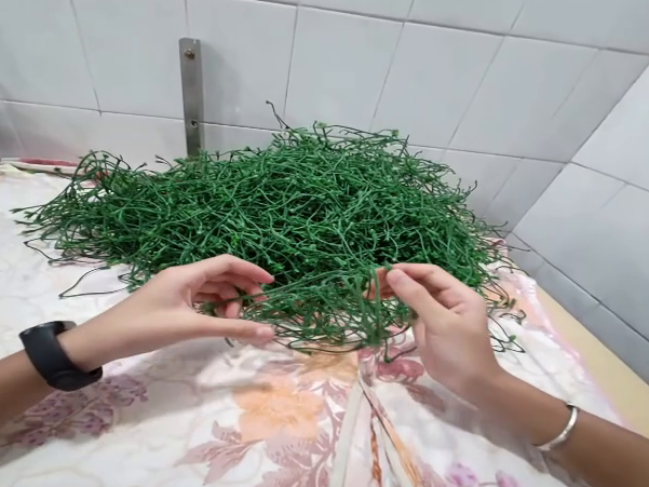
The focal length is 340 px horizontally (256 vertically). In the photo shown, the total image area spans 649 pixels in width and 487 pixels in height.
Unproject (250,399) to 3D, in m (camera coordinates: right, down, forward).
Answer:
(-0.054, 0.152, 0.225)

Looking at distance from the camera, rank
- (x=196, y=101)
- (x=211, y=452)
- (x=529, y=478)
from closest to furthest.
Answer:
(x=211, y=452), (x=529, y=478), (x=196, y=101)

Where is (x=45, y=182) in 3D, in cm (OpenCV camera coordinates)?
(-46.0, -13.0, 54.4)

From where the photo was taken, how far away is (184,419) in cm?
20.2

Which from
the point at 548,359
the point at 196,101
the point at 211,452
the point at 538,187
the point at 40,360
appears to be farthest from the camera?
the point at 538,187

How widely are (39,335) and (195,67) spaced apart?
0.563 metres

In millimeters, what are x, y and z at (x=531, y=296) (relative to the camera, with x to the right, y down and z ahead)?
(246, 88, 426)

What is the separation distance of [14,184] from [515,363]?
741 millimetres

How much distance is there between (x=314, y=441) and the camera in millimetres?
200

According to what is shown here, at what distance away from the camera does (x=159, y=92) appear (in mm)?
571

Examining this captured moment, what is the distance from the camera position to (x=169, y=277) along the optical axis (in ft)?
0.659

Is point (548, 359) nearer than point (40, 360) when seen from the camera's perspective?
No

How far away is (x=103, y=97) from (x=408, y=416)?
0.714 meters

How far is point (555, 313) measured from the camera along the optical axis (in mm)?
402

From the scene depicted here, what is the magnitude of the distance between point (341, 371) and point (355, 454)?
2.95 inches

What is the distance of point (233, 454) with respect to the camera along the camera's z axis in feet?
0.604

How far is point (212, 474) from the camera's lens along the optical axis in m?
0.173

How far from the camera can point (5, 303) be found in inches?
10.81

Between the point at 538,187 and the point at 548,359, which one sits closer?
the point at 548,359

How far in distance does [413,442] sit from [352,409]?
0.047 m

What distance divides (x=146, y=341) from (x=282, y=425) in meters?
0.119

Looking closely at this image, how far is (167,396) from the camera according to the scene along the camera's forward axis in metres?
0.218

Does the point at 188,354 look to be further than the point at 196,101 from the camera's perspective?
No
